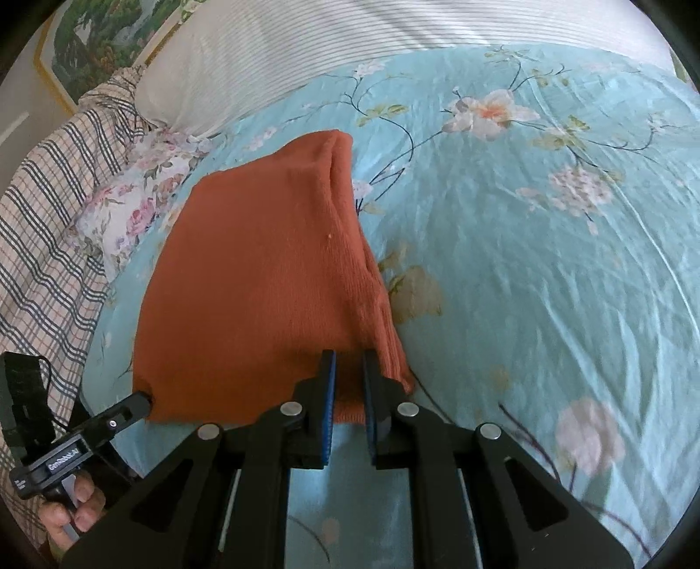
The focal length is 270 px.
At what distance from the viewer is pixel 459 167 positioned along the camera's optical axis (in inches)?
7.44

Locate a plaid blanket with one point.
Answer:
(43, 219)

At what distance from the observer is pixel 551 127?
0.503 ft

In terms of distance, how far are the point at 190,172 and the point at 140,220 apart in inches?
6.77

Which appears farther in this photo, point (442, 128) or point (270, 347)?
point (442, 128)

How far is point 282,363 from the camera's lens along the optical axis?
0.447 ft

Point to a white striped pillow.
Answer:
(306, 52)

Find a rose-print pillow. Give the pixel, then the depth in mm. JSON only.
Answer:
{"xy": [132, 210], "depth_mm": 480}

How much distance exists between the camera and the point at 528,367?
8.7 cm

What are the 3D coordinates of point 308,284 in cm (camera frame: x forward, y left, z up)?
(14.8, 2.2, 0.3)

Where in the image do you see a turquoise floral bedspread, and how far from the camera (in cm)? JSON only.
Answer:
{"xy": [524, 262], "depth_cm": 11.2}

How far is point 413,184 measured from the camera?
20.8cm

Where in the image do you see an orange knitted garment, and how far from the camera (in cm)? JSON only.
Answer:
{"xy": [263, 283], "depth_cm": 16.0}

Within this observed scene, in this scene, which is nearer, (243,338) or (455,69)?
(243,338)

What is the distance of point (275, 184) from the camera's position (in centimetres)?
21.9

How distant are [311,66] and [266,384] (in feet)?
1.865

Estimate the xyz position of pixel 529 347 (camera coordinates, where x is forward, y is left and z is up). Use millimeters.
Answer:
(91, -75, -24)

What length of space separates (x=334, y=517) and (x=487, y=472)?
0.294 ft

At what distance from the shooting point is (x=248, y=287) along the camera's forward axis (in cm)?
16.4

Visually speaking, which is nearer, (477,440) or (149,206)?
(477,440)

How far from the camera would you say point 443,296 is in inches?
5.28

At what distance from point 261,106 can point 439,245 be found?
1.898 ft
